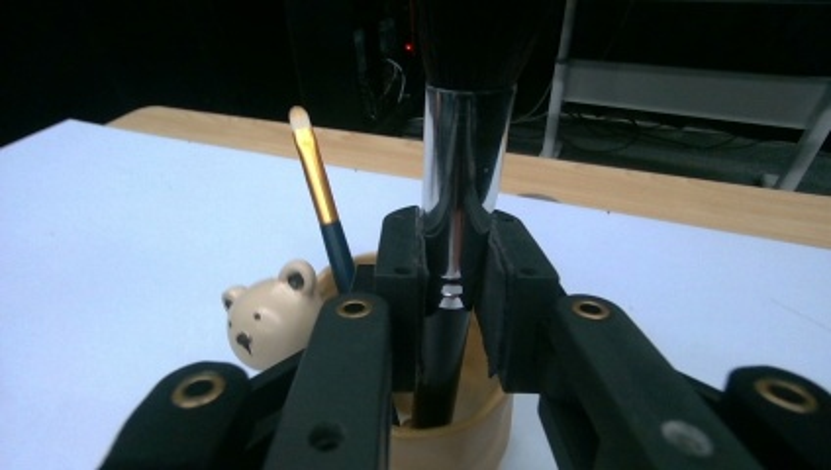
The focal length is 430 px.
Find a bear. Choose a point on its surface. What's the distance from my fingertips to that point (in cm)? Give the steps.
Where the fingertips would meet: at (448, 258), depth ≈ 11.2 cm
Bear: at (273, 308), depth ≈ 11.0 cm
Forward = object depth - fingertip depth = 11.0 - 11.2 = -0.2 cm
Right of the fingertips ≈ -4.5 cm
Down from the fingertips ≈ 1.3 cm
Total distance = √(forward² + right² + down²) = √((-0.2)² + (-4.5)² + 1.3²) = 4.7 cm
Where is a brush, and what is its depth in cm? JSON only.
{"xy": [338, 253], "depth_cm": 14.3}
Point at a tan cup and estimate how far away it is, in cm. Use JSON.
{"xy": [465, 445], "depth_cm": 11.1}
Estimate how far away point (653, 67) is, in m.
1.32
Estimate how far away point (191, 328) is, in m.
0.24
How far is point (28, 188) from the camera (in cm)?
38.3
